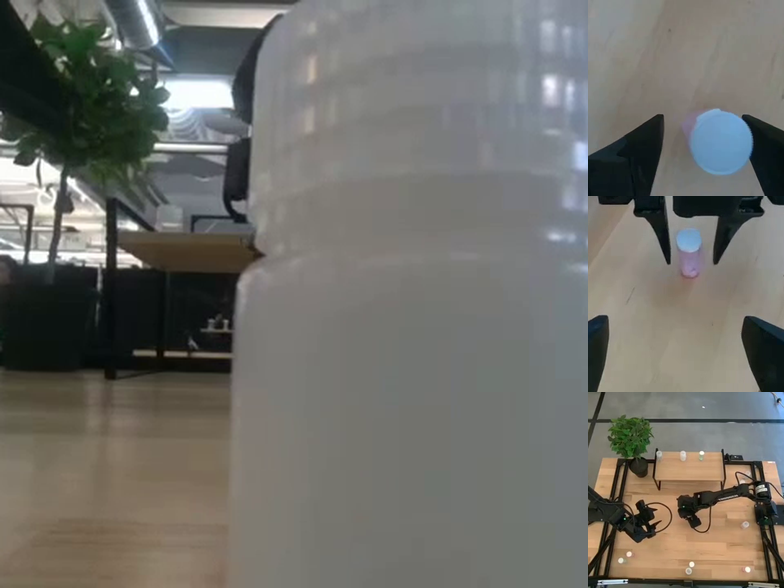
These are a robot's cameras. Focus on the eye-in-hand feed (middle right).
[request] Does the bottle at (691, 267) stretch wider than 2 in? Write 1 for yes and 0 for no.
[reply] 0
